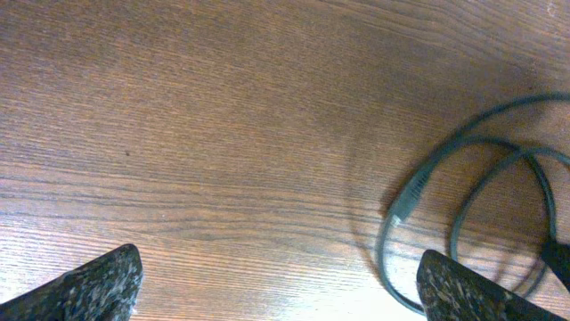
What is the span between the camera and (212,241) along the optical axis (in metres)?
0.196

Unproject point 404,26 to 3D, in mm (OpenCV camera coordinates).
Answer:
(88, -100, 214)

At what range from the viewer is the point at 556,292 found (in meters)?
0.256

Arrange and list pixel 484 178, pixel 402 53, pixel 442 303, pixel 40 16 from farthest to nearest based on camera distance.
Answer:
1. pixel 484 178
2. pixel 402 53
3. pixel 40 16
4. pixel 442 303

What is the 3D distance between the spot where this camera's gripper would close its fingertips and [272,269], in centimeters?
11.9

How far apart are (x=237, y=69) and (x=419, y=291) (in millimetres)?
162

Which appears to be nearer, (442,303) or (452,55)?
(442,303)

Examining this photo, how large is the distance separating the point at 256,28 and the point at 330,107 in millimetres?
74

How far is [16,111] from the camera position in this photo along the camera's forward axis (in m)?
0.170

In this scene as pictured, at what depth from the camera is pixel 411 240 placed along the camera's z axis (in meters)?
0.225

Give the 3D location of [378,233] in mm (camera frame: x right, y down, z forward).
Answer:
(71, 55, 219)

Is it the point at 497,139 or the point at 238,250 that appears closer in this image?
the point at 238,250

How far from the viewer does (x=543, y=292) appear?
0.831ft

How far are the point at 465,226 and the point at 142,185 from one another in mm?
246

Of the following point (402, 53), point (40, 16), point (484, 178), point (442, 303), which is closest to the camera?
point (442, 303)

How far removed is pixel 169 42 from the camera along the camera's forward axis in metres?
0.184

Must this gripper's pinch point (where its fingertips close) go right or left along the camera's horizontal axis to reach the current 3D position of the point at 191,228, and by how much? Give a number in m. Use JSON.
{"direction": "left", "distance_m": 0.062}

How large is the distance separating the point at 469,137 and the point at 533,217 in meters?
0.095

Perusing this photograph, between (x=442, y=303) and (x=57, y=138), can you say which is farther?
(x=57, y=138)

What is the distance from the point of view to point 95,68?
0.578ft

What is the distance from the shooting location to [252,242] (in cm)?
20.1

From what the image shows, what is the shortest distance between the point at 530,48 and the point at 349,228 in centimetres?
21.1

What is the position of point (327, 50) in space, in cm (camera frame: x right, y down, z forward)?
(2.9, -7.8, 20.4)

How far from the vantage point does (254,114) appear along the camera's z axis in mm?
196

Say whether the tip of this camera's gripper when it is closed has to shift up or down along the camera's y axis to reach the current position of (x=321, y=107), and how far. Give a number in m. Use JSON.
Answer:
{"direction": "up", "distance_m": 0.072}

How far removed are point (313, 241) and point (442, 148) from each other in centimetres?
12.4

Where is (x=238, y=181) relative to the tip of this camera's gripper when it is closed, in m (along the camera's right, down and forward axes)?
(-0.031, -0.020, 0.102)
